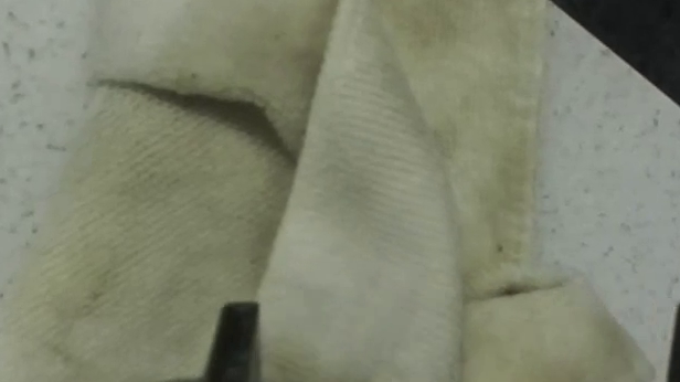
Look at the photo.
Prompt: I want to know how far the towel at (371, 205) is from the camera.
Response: 7.6 inches.

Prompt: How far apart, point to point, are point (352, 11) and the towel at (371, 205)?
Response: 1.9 inches.

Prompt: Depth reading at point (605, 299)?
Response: 10.3 inches.

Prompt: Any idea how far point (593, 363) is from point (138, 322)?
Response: 4.7 inches.

